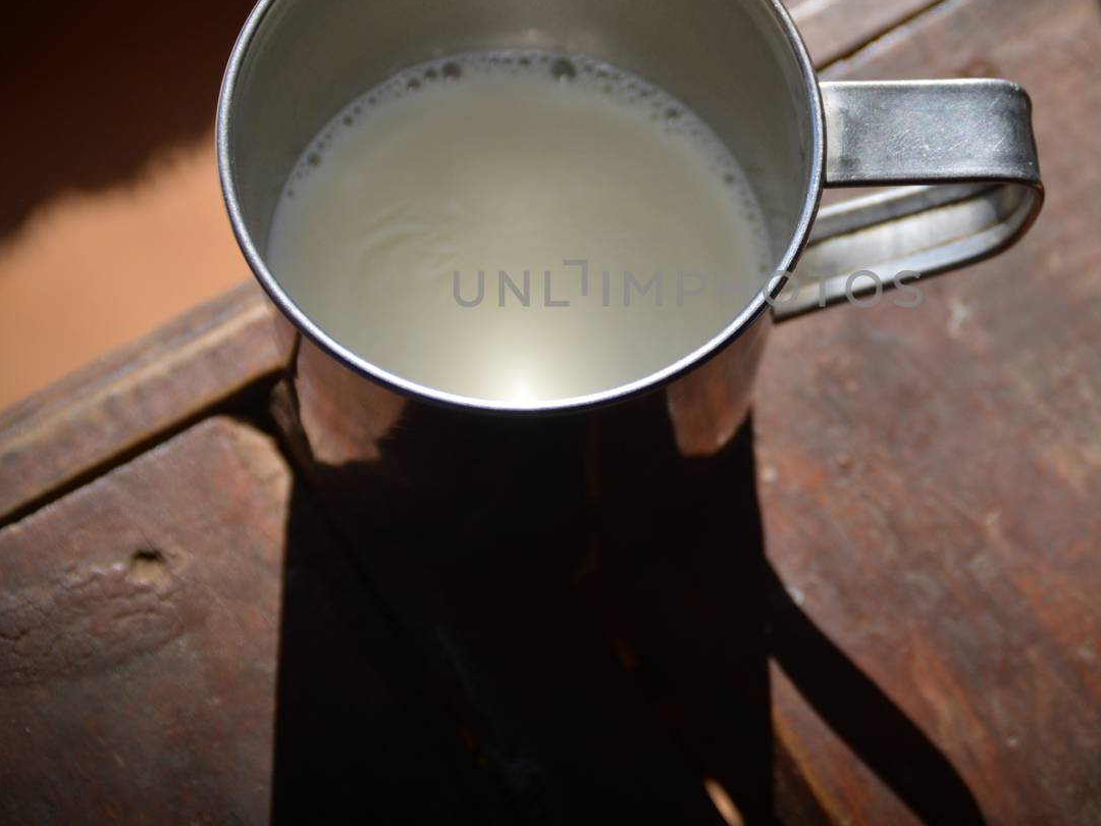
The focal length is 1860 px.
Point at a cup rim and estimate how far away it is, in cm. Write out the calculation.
Location: (484, 402)
Opposite edges: (219, 99), (817, 187)
Size in pixels = √((817 − 219)² + (187 − 99)²) = 604 px
True size ≈ 7.7 cm
Depth = focal length × true size / size in pixels = 1860 × 7.7 / 604 = 23.7 cm
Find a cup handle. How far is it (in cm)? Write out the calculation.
Location: (934, 182)
Opposite edges: (774, 309), (1026, 94)
Size in pixels = √((1026 − 774)² + (309 − 94)²) = 331 px
True size ≈ 4.4 cm
Depth = focal length × true size / size in pixels = 1860 × 4.4 / 331 = 24.7 cm
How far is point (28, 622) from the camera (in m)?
0.286
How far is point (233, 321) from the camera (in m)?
0.306
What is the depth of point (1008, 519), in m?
0.307
